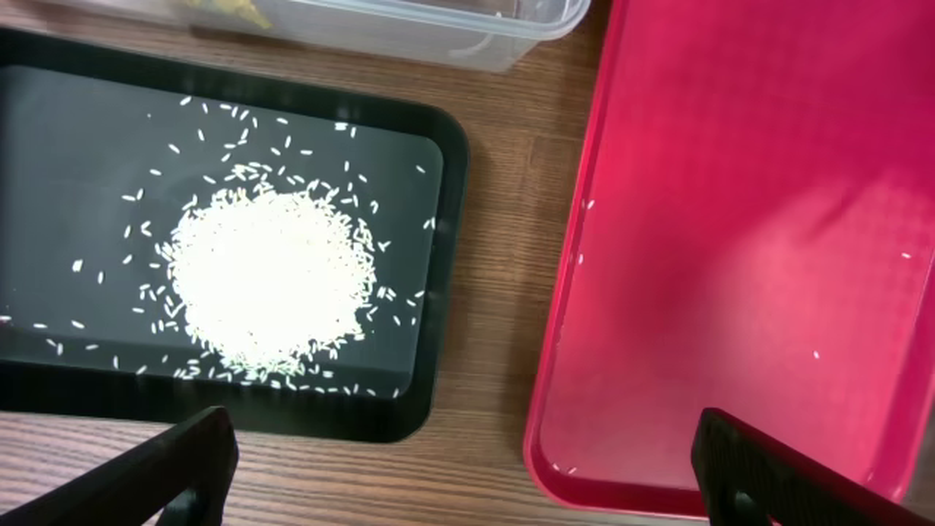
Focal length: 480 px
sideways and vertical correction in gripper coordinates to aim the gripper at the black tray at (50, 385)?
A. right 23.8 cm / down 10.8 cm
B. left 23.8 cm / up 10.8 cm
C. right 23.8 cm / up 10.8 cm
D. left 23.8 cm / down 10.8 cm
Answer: D.
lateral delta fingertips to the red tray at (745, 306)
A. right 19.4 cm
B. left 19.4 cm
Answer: A.
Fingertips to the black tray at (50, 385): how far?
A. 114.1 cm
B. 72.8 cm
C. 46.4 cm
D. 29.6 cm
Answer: D.
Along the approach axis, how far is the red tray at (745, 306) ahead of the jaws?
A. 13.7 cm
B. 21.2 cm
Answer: B.
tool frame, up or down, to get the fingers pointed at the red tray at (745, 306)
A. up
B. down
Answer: B.
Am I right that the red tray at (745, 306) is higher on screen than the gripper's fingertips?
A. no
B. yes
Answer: B.
